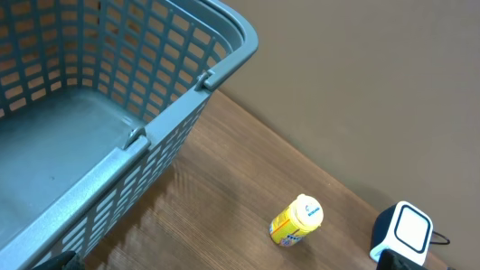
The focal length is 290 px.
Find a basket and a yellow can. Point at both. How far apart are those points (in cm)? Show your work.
Basket: at (81, 78), depth ≈ 51.3 cm
Yellow can: at (298, 219), depth ≈ 46.7 cm
Difference across the image ≈ 44.3 cm
Depth difference = 51.3 - 46.7 = 4.6 cm
Total distance = √(difference across the image² + depth difference²) = √(44.3² + 4.6²) = 44.5 cm
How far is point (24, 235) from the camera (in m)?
0.137
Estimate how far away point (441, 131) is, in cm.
55.9
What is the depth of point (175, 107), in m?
0.239
